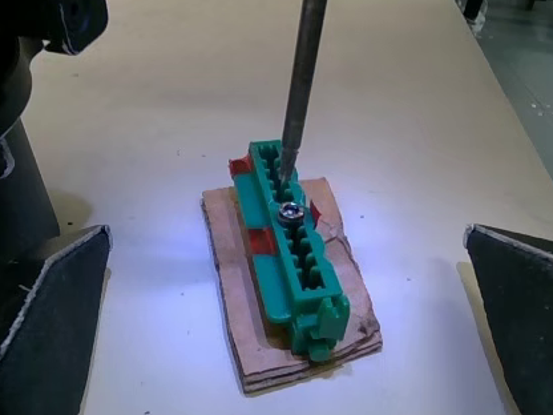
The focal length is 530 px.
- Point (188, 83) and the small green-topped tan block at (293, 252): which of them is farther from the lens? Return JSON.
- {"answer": "point (188, 83)"}
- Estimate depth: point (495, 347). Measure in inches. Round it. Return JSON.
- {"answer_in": 4}
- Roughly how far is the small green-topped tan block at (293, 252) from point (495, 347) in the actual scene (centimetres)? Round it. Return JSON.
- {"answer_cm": 4}
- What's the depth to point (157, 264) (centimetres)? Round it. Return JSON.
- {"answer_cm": 11}
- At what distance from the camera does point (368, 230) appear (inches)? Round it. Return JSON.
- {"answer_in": 5}
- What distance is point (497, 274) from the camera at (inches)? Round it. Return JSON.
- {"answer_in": 4}
